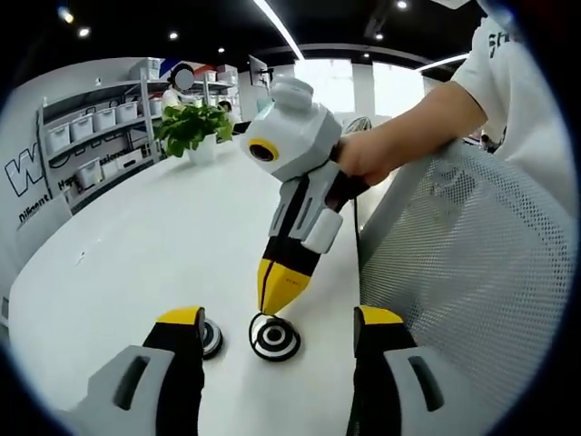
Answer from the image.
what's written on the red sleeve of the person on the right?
the sleeve isn't red, it's white, and i can't clearly read the dark lettering on it.
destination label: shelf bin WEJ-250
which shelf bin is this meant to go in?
bin WEJ-250
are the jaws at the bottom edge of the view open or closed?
open, spread apart
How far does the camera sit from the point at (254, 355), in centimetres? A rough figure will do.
15
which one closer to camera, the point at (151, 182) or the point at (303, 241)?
point at (303, 241)
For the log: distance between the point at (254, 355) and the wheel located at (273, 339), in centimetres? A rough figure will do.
3
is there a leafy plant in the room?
yes, there's a green leafy plant in view.
